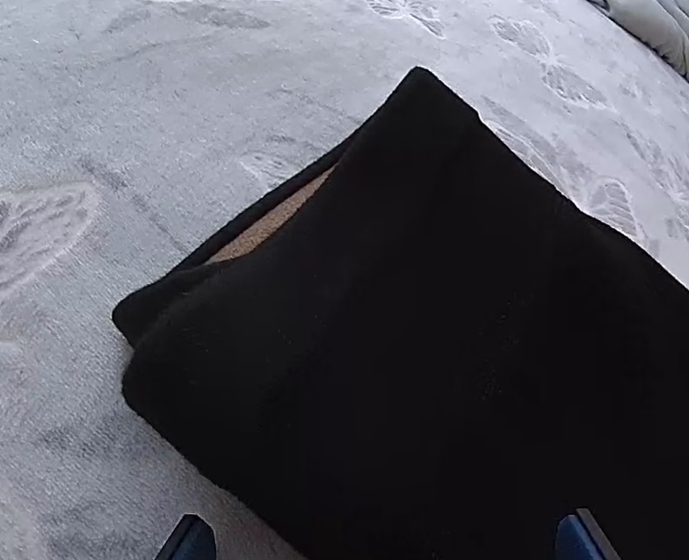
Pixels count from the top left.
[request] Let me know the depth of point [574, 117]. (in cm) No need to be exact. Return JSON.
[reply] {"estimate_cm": 35}
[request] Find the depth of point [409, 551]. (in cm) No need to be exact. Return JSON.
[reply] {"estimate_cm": 12}
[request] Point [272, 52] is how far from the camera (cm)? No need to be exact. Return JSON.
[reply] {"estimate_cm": 24}
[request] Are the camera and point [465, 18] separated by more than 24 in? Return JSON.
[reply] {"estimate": false}
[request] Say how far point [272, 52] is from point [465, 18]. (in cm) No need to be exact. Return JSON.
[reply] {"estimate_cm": 21}
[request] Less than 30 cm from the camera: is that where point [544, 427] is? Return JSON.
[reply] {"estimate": true}
